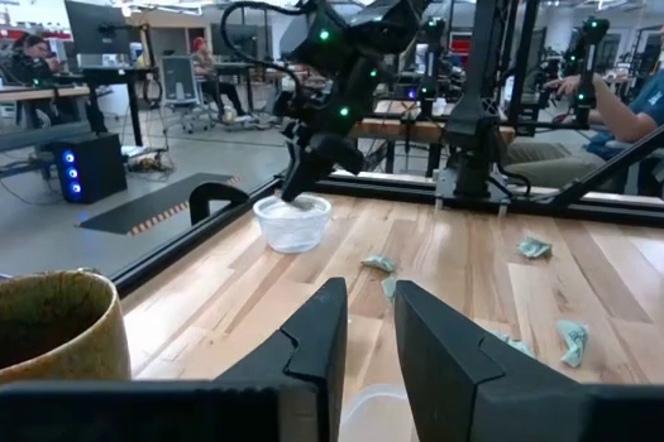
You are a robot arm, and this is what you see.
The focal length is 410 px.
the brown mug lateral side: left
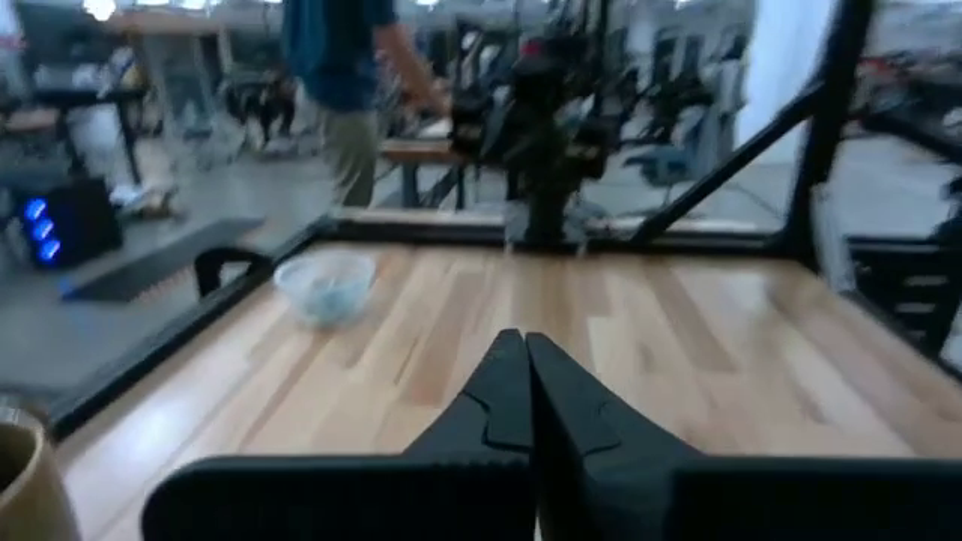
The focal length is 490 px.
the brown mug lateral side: left
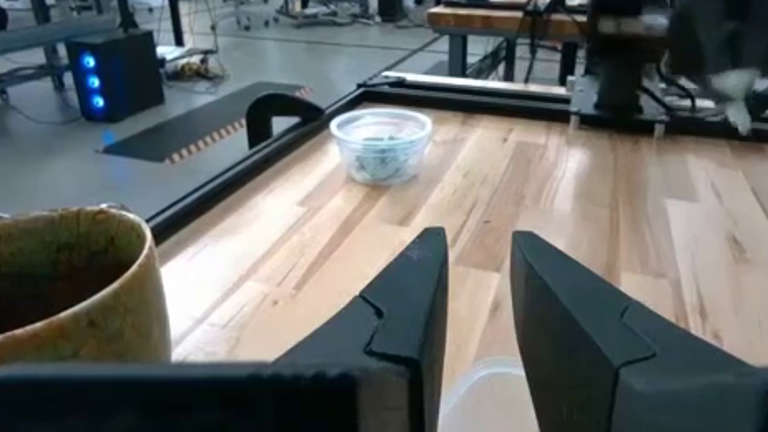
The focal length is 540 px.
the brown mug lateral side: left
